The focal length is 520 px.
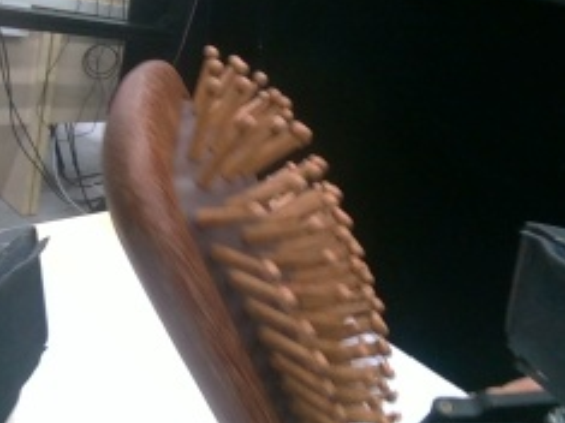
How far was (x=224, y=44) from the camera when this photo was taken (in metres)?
1.453

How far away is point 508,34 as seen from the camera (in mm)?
1084

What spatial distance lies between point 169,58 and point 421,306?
906mm

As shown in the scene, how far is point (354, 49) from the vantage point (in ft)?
4.281

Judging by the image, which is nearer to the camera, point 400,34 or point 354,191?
point 400,34

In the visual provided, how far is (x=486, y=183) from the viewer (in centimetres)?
116.5

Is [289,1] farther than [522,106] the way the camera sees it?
Yes

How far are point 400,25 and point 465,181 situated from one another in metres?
0.381

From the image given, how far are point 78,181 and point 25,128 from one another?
1.071 feet

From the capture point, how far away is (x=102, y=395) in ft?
1.127

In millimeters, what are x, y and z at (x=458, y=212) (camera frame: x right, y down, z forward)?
(385, 3, 1211)

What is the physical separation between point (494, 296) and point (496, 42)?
533 millimetres

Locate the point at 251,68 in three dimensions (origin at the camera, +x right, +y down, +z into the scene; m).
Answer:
(-0.093, -0.411, 1.502)

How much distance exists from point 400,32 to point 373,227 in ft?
1.522

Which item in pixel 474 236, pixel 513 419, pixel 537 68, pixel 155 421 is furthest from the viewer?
pixel 474 236

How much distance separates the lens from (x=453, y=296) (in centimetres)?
124.1

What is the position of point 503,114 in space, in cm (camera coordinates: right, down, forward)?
(44.7, -19.9, 112.4)

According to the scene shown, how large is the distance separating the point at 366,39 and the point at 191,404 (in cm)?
109.7

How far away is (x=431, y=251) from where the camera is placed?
1.261m

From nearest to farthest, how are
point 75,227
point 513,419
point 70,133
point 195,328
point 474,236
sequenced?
point 195,328, point 513,419, point 75,227, point 474,236, point 70,133

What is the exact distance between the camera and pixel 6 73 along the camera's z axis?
136.6 centimetres

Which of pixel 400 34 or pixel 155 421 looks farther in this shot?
pixel 400 34

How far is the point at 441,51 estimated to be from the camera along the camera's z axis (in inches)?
46.19
